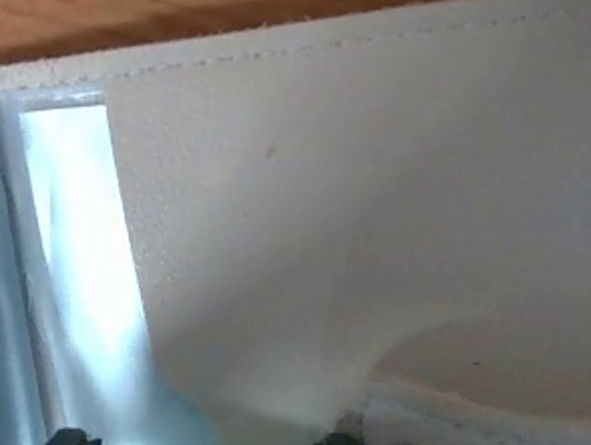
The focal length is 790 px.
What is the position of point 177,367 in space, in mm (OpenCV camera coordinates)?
(-14, 18, 95)

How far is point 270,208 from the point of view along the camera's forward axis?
0.09 m

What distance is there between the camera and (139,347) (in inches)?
3.77

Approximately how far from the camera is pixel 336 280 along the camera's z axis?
9.0 cm

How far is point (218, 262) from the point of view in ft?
0.30

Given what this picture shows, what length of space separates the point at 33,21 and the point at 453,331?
0.06m

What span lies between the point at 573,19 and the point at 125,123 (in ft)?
0.16

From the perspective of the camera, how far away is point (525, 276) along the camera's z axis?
0.09m

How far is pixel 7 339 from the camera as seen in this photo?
0.10 m

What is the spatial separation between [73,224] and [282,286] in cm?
2.6

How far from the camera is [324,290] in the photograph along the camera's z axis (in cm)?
9.1

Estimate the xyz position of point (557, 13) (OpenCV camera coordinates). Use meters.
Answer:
(0.025, -0.020, 0.078)

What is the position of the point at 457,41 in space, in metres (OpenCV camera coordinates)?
(0.016, -0.018, 0.081)

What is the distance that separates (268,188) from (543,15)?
33 millimetres

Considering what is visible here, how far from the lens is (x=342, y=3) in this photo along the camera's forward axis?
0.09m

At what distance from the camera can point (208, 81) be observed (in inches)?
3.40

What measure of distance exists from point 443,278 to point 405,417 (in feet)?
0.05
